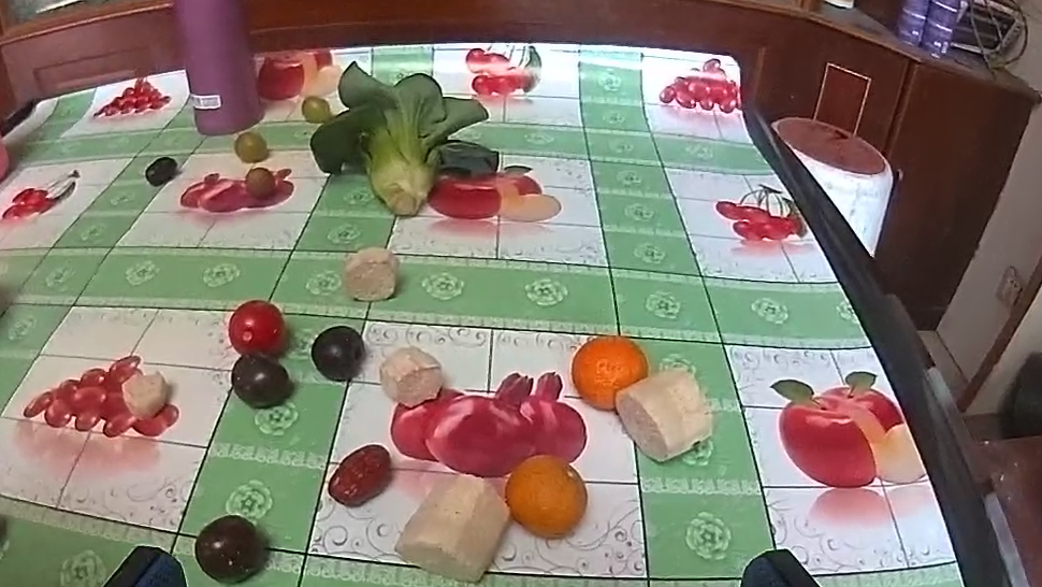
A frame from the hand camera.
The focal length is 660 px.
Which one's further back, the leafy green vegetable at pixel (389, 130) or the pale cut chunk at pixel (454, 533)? leafy green vegetable
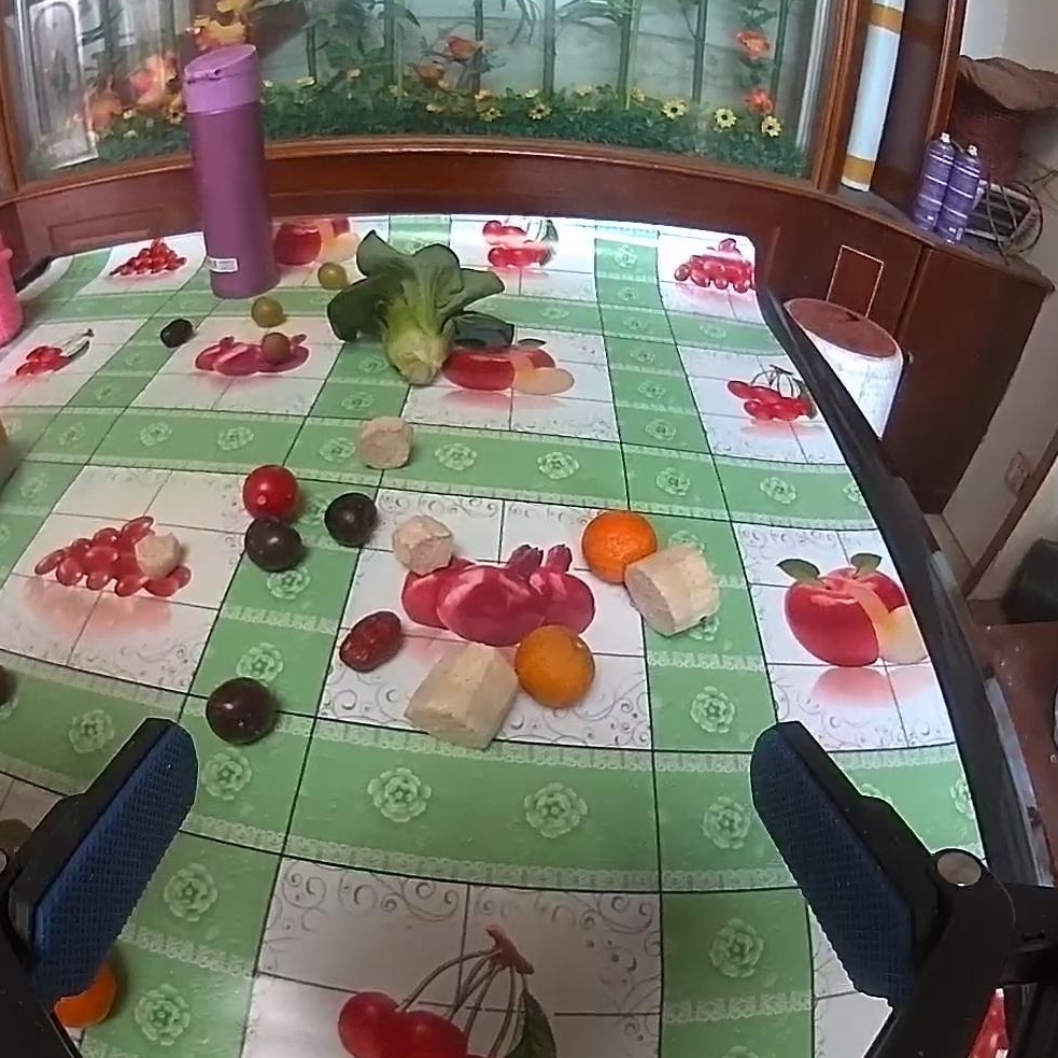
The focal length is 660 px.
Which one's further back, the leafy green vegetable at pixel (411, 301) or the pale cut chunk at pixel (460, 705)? leafy green vegetable
